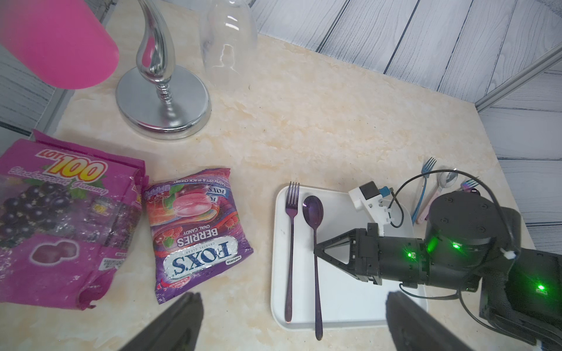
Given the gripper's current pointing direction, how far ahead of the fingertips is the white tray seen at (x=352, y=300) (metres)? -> About 0.154 metres, forward only.
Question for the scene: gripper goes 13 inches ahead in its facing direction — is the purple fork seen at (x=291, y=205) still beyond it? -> No.
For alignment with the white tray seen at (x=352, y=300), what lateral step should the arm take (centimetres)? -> About 11.2 centimetres to the right.
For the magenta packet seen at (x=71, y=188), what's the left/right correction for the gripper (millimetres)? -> It's 247 millimetres to the left.
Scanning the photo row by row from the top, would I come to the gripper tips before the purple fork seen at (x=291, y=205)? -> No.
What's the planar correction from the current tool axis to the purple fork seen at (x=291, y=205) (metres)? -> To line the gripper up with the purple fork seen at (x=291, y=205) in its own frame, it should move 0.009 metres to the right and 0.102 metres down.
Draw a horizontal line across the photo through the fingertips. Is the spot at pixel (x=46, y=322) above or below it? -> In the photo, the spot at pixel (x=46, y=322) is below the fingertips.
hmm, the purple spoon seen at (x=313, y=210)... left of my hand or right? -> Right, I think.
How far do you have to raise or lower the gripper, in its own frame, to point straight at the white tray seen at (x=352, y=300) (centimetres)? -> The TCP, moving up or down in the gripper's own frame to center on the white tray seen at (x=352, y=300), needs to go 22.8 centimetres down.
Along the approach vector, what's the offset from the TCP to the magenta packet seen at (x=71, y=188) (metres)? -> Around 0.137 metres to go.
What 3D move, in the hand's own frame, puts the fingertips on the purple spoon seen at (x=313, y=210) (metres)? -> Move the gripper 0.048 metres to the right, 0.110 metres down and 0.235 metres forward.
